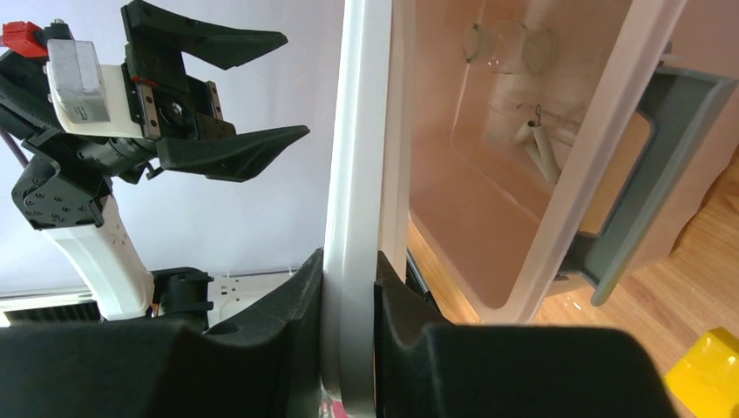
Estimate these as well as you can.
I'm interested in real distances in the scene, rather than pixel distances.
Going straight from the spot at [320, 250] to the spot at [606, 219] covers thirteen centimetres.
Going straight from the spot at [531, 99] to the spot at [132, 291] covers fifty-three centimetres.
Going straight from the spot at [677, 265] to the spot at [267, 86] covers sixty-six centimetres.
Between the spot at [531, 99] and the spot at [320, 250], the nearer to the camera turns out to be the spot at [320, 250].
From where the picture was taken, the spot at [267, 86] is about seventy-one centimetres away.
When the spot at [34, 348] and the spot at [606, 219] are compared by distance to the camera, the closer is the spot at [34, 348].
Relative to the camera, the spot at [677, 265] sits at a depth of twenty-six centimetres.
